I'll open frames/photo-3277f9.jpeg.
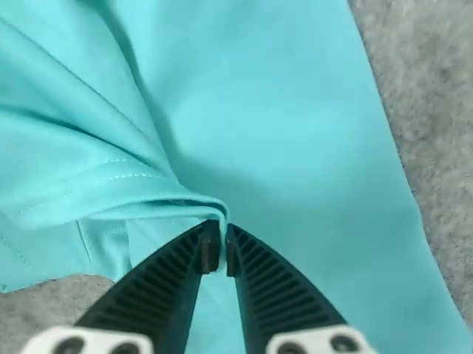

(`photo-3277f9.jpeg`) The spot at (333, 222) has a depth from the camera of 6.2 inches.
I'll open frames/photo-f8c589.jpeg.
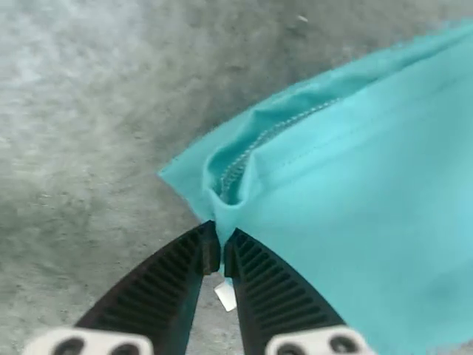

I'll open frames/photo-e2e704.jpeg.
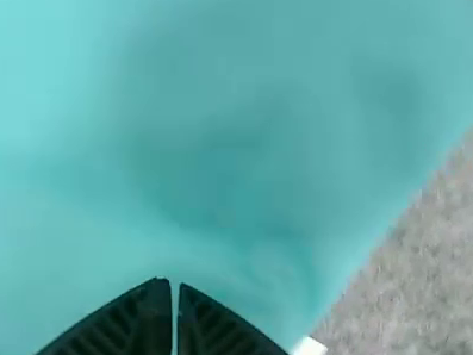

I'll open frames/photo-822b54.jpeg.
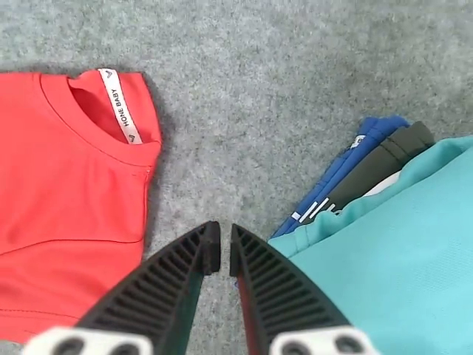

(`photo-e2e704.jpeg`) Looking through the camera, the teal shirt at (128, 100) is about 7.0 inches away.
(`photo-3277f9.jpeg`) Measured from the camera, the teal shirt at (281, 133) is 5.6 inches away.
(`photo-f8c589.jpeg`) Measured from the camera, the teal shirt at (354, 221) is 6.3 inches away.
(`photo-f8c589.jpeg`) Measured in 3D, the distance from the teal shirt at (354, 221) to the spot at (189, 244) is 3.3 inches.
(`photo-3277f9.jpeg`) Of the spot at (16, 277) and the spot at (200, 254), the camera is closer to the spot at (200, 254).
